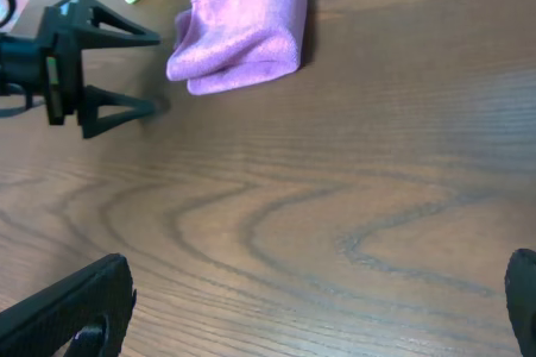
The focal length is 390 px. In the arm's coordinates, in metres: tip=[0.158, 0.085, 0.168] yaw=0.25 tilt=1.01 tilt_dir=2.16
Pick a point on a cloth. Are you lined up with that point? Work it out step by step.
Cloth: pixel (241, 24)
Where the gripper would land if it went straight down: (449, 321)
Error right in the picture ≈ -0.150 m
Error up in the picture ≈ 0.272 m
Picture right, in the arm's axes = (cos(yaw), sin(yaw)) = (cos(0.25), sin(0.25)) = (0.969, 0.247)
Picture up, in the arm's axes = (-sin(yaw), cos(yaw)) = (-0.247, 0.969)
Move = error right · picture right + error up · picture up = -0.150 · (0.969, 0.247) + 0.272 · (-0.247, 0.969) = (-0.213, 0.227) m
Target = tip + move = (0.158, 0.085) + (-0.213, 0.227) = (-0.055, 0.312) m
Length of the move = √((-0.213)² + 0.227²) = 0.311 m
Lined up (within 0.02 m)? 0.311 ≥ 0.02, so no
